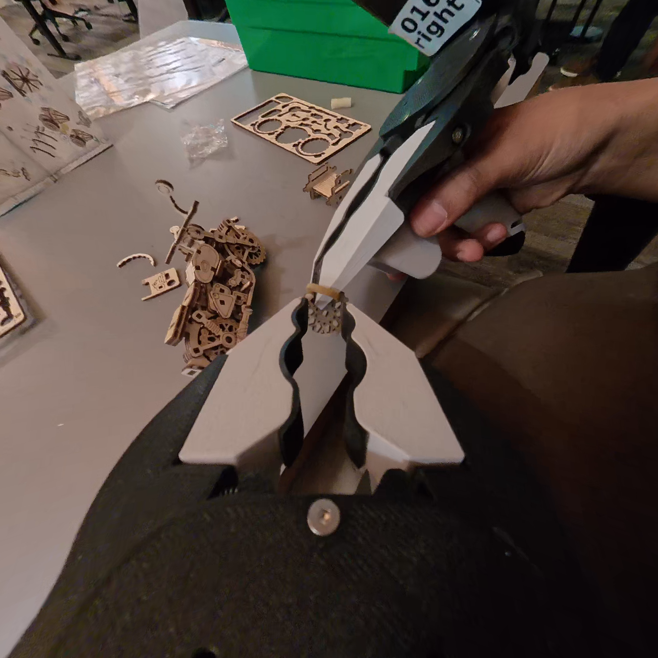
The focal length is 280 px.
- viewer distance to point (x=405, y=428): 2.8 inches
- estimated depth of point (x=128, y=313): 8.8 inches
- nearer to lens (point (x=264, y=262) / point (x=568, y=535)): point (x=568, y=535)
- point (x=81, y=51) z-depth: 115.8 inches
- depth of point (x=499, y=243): 7.6 inches
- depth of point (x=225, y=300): 7.1 inches
